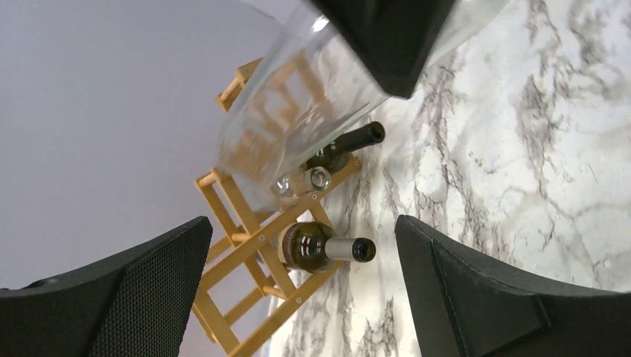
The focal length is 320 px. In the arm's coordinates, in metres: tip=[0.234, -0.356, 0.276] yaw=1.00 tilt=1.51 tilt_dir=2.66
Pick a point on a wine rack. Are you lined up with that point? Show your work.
Wine rack: at (248, 237)
Spot straight below the gripper: (559, 296)
Offset right in the image ≈ -0.273 m
Offset up in the image ≈ 0.114 m
Image right, in the arm's axes = (cos(yaw), sin(yaw)) = (cos(1.00), sin(1.00)) = (0.540, 0.841)
Image up, in the arm's axes = (-sin(yaw), cos(yaw)) = (-0.841, 0.540)
Move = offset right × image right + offset up × image up = -0.273 × (0.540, 0.841) + 0.114 × (-0.841, 0.540) = (-0.243, -0.168) m
New position = tip + move = (0.234, -0.356) + (-0.243, -0.168) = (-0.009, -0.524) m
Distance to move = √((-0.243)² + (-0.168)²) = 0.295 m
Lined up (within 0.02 m)? 0.295 ≥ 0.02, so no
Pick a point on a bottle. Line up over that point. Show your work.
Bottle: at (309, 245)
Spot straight below the gripper: (559, 296)
Offset right in the image ≈ -0.238 m
Offset up in the image ≈ 0.108 m
Image right, in the arm's axes = (cos(yaw), sin(yaw)) = (cos(1.00), sin(1.00)) = (0.540, 0.841)
Image up, in the arm's axes = (-sin(yaw), cos(yaw)) = (-0.841, 0.540)
Move = offset right × image right + offset up × image up = -0.238 × (0.540, 0.841) + 0.108 × (-0.841, 0.540) = (-0.219, -0.142) m
New position = tip + move = (0.234, -0.356) + (-0.219, -0.142) = (0.015, -0.498) m
Distance to move = √((-0.219)² + (-0.142)²) = 0.261 m
Lined up to begin with (within 0.02 m)? 0.261 ≥ 0.02, so no
